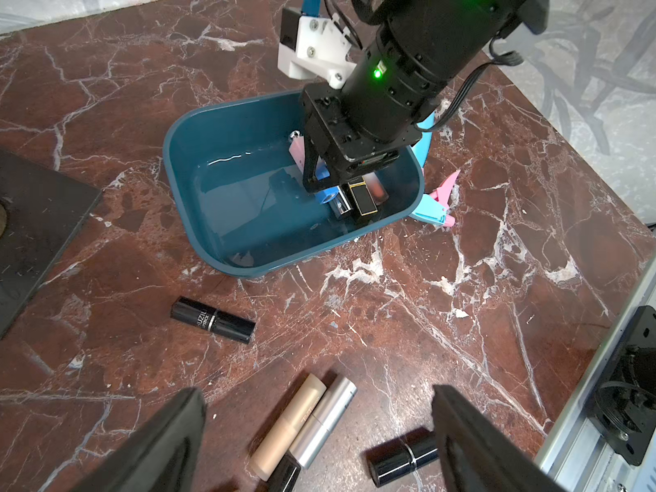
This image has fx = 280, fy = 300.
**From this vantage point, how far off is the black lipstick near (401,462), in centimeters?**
25.3

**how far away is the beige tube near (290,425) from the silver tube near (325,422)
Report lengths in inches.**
1.2

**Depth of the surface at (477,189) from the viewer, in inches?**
16.3

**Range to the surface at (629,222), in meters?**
0.476

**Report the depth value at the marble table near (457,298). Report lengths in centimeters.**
34.4

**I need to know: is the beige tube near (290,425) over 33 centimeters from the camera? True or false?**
False

